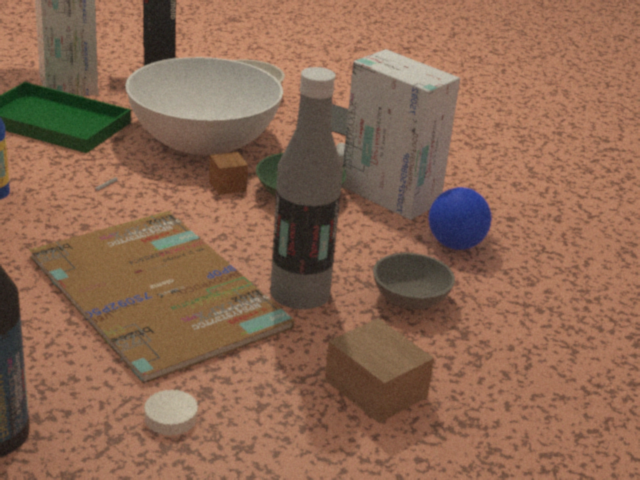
range offset the cube near (228,173) behind the bottle near (307,200): 232 millimetres.
est. distance the spot at pixel (167,232) to the cube near (228,173): 122 millimetres.
camera range to the block near (378,369): 896 millimetres.
lens-to-ball near (460,218) distance: 1112 millimetres.
range to the spot at pixel (465,146): 1375 millimetres.
far object the spot at pixel (217,359) vs the spot at pixel (359,82): The spot at pixel (359,82).
deeper of the spot at pixel (175,108) and the spot at pixel (167,232): The spot at pixel (175,108).
